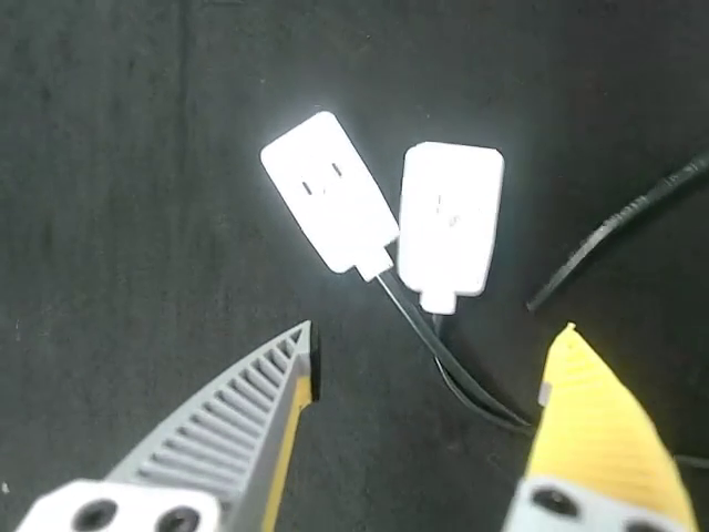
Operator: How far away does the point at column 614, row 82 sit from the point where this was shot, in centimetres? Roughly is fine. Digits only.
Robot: 18
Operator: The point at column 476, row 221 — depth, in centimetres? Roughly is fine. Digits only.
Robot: 16
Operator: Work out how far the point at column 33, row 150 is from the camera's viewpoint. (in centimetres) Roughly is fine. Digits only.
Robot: 19
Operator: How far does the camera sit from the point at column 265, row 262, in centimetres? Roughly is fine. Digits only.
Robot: 19
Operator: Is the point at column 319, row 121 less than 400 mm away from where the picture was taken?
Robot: yes
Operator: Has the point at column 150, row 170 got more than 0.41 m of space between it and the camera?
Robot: no
